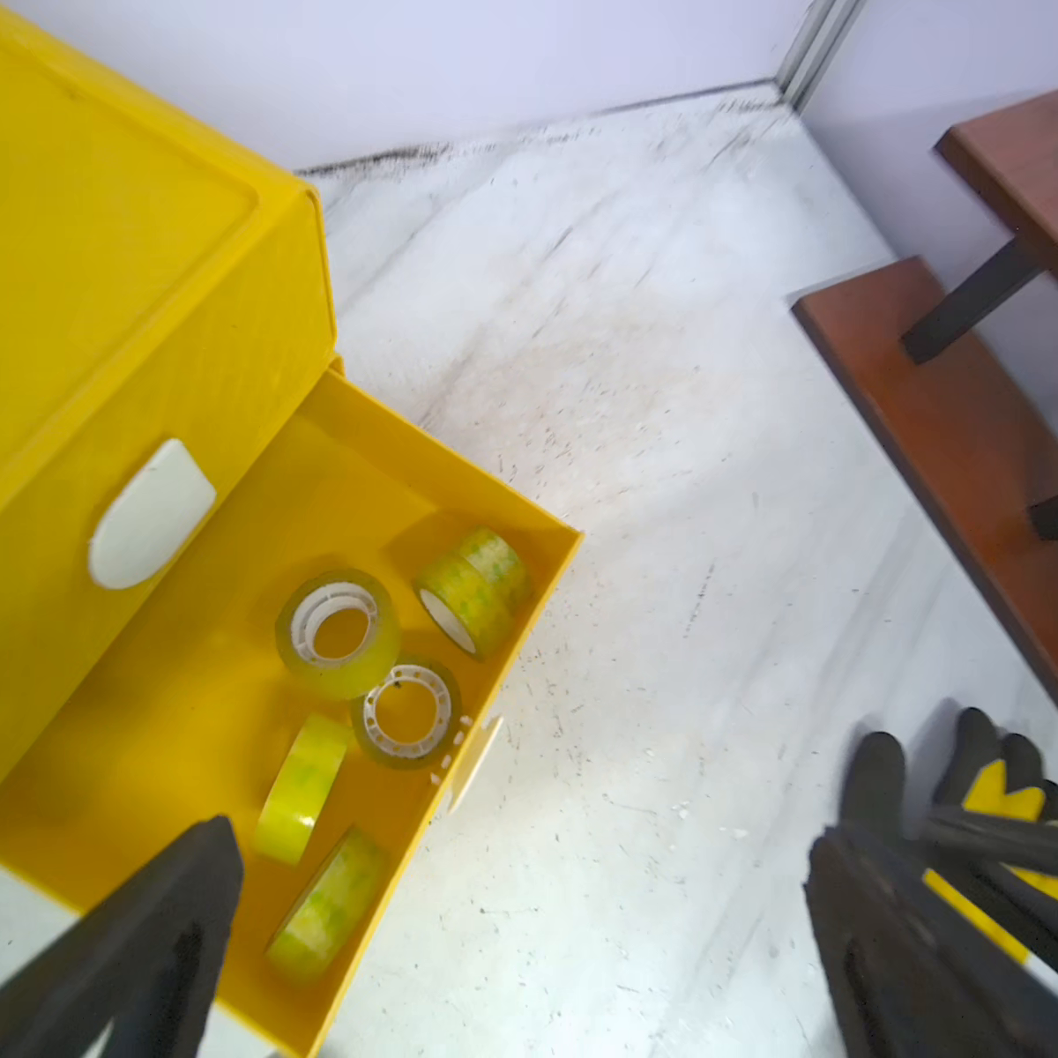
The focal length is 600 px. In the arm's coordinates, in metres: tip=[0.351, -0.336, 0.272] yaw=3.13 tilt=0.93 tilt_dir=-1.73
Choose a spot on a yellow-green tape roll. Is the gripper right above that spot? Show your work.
Yellow-green tape roll: pixel (336, 901)
Spot straight below the gripper: (440, 833)
Error right in the picture: about -0.041 m
Error up in the picture: about -0.017 m
Picture right, in the arm's axes = (cos(yaw), sin(yaw)) = (cos(3.13), sin(3.13)) = (-1.000, 0.012)
Picture up, in the arm's axes = (-sin(yaw), cos(yaw)) = (-0.012, -1.000)
Move = error right * picture right + error up * picture up = -0.041 * (-1.000, 0.012) + (-0.017) * (-0.012, -1.000) = (0.041, 0.017) m
New position = tip + move = (0.351, -0.336) + (0.041, 0.017) = (0.392, -0.319) m
Distance to move = sqrt(0.041^2 + 0.017^2) = 0.044 m
Lined up (within 0.02 m)? 0.044 >= 0.02, so no
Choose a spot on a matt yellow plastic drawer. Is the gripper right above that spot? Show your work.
Matt yellow plastic drawer: pixel (12, 280)
Spot straight below the gripper: (440, 833)
Error right in the picture: about -0.122 m
Error up in the picture: about 0.115 m
Picture right, in the arm's axes = (cos(yaw), sin(yaw)) = (cos(3.13), sin(3.13)) = (-1.000, 0.012)
Picture up, in the arm's axes = (-sin(yaw), cos(yaw)) = (-0.012, -1.000)
Move = error right * picture right + error up * picture up = -0.122 * (-1.000, 0.012) + 0.115 * (-0.012, -1.000) = (0.121, -0.116) m
New position = tip + move = (0.351, -0.336) + (0.121, -0.116) = (0.472, -0.452) m
Distance to move = sqrt(0.121^2 + (-0.116)^2) = 0.168 m
Lined up (within 0.02 m)? 0.168 >= 0.02, so no
